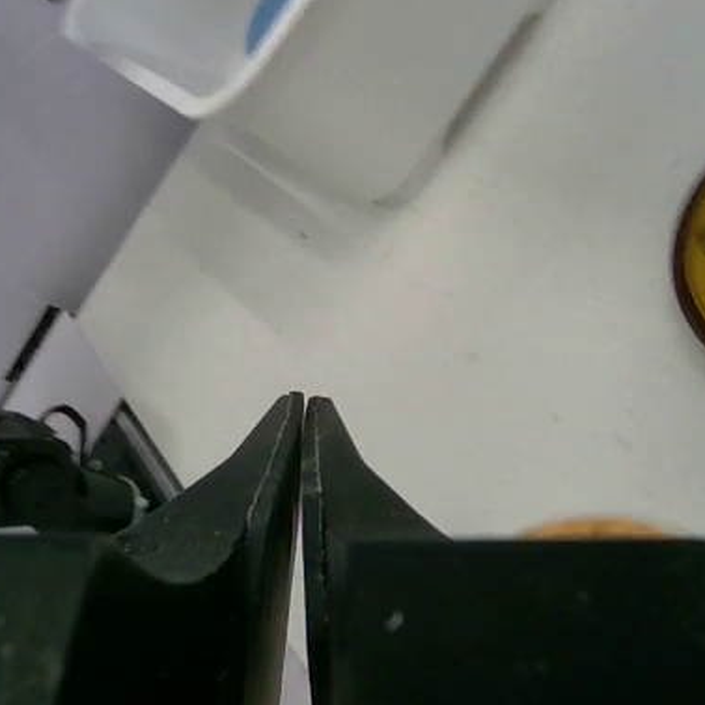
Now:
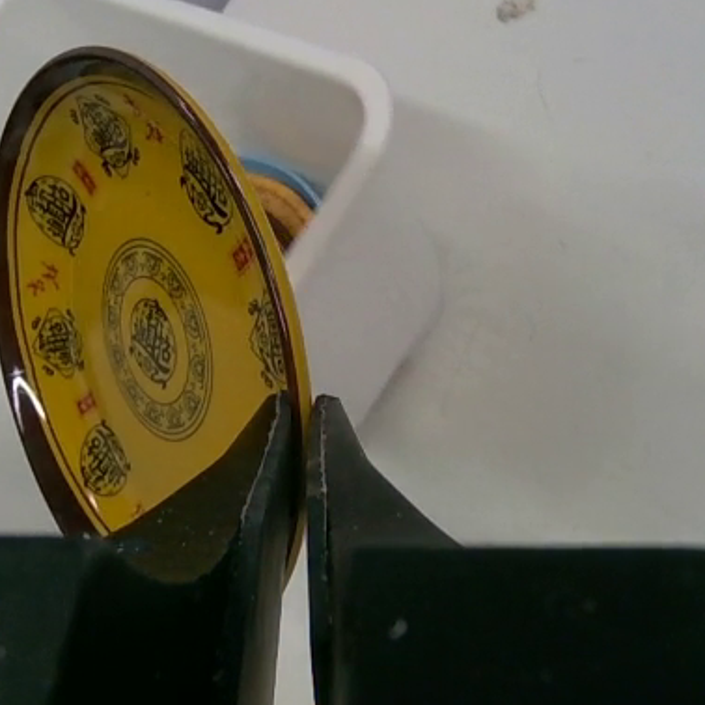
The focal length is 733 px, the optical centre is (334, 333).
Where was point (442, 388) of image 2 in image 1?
[549, 61]
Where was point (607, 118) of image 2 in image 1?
out of view
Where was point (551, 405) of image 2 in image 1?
[642, 48]
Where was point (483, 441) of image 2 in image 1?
[580, 90]
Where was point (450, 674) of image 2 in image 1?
on the gripper
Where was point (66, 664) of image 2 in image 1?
on the gripper
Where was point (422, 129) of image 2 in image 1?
out of view
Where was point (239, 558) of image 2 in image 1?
on the gripper
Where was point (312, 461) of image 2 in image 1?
on the gripper
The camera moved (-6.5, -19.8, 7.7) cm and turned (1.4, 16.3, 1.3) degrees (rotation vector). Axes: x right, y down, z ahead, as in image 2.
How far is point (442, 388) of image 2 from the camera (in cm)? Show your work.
Same point in image 1: (549, 61)
Lens distortion: small
With the camera's turn undone = (549, 61) rotated by (-1.4, -16.3, -1.3) degrees = (328, 89)
Shift in y = 89 - 388 = -299 px
Pixels from centre = 89 - 333 = -244 px
Depth = (focal length * move down - pixels from centre * move ahead) / shift = (733 * (-19.8) - (-244) * 7.7) / (-299) = (-14513.4 - (-1878.8)) / (-299) = -12634.6 / (-299) = 42.3 cm
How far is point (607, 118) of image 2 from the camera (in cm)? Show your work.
Same point in image 1: out of view, so can't triangulate
Depth by eye: about 43.6 cm
